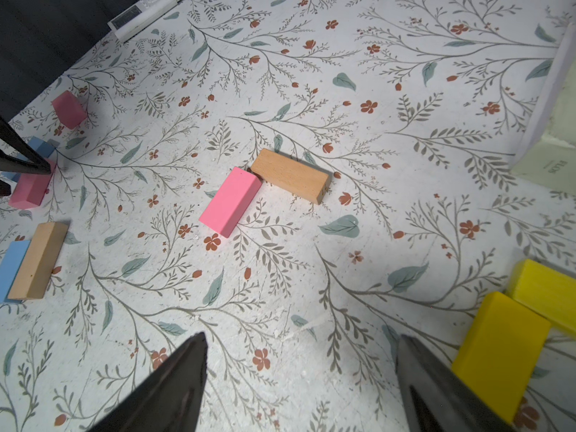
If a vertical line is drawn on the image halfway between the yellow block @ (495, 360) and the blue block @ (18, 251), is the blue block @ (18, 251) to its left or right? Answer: left
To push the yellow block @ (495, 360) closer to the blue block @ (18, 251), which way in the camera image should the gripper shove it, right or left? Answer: left
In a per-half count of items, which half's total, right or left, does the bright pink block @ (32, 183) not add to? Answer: right
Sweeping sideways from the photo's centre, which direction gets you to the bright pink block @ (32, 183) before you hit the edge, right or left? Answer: left
